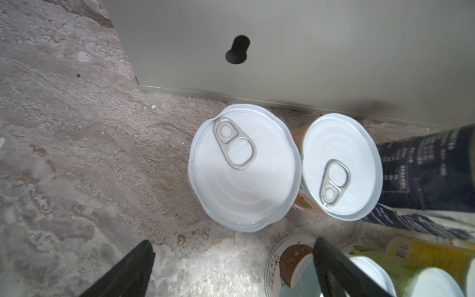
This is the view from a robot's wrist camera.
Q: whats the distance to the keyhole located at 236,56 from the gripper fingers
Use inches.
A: Looks like 4.9 in.
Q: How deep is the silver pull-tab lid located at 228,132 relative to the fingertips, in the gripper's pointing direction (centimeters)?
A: Roughly 4.0 cm.
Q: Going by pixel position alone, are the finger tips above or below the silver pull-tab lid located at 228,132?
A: The finger tips appear below the silver pull-tab lid located at 228,132 in the picture.
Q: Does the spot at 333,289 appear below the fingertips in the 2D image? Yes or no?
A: Yes.
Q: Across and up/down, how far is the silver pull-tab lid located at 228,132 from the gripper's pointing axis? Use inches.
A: Shift 0.1 in left and 2.0 in up.
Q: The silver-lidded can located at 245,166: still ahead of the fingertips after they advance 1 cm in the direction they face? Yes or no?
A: Yes.
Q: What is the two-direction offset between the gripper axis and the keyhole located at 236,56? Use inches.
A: The gripper should go 0.2 in right and 3.6 in up.
